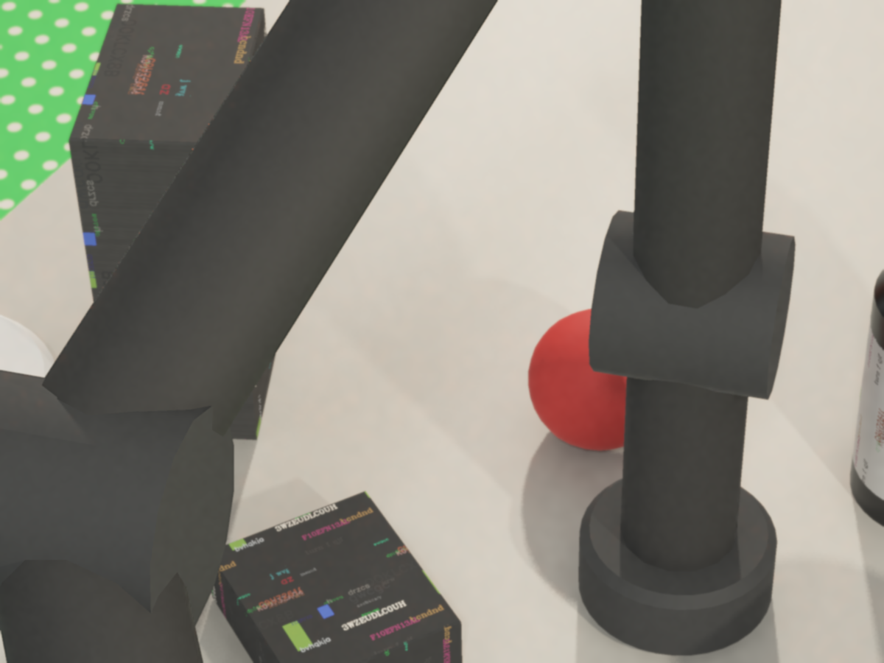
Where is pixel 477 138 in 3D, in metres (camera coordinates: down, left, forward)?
(-0.100, -0.018, 1.205)

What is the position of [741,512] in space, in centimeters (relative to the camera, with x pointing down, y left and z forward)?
(7.3, -12.2, 94.7)

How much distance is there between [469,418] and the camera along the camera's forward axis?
3.426 feet

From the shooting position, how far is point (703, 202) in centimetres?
80.0

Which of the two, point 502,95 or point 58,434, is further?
point 502,95

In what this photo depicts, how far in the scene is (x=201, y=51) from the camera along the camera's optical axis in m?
0.980

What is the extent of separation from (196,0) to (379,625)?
6.409 ft

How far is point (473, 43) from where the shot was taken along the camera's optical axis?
1.270 meters

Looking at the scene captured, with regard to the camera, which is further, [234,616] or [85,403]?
[234,616]

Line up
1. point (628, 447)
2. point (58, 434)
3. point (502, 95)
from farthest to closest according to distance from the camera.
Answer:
point (502, 95) → point (628, 447) → point (58, 434)

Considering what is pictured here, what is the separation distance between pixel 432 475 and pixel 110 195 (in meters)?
0.188

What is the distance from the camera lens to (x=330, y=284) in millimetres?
1117

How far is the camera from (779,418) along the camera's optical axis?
1.040m

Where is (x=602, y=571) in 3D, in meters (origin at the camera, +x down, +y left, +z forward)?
(0.095, -0.064, 0.927)

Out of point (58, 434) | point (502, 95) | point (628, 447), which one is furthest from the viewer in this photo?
point (502, 95)

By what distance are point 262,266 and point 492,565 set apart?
1.358 ft

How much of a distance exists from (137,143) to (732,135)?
26.6cm

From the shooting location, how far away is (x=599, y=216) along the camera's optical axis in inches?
45.40

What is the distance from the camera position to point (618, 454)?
102.5cm

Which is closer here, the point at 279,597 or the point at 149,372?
the point at 149,372

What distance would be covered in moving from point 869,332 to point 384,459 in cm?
22.0

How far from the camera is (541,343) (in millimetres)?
1010

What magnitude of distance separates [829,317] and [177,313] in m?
0.570
